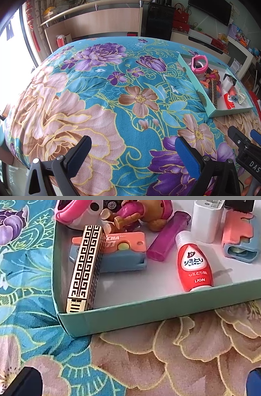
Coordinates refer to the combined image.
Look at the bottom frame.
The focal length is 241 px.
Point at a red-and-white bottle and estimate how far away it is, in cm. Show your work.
Location: (194, 262)
Opposite edges: (177, 263), (206, 257)
Size in the image = sqrt((206 - 177)^2 + (263 - 257)^2) = 30 px
Real size ≈ 2.6 cm
Distance from the camera = focal length * real size / size in the image = 241 * 2.6 / 30 = 20.9 cm
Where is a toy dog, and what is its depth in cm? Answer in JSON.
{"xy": [144, 208], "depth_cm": 23.1}
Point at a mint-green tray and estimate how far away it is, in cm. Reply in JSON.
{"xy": [183, 311], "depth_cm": 18.6}
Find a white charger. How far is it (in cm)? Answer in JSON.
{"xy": [209, 216], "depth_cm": 21.8}
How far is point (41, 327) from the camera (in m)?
0.18
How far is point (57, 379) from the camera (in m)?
0.16
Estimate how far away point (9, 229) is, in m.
0.28
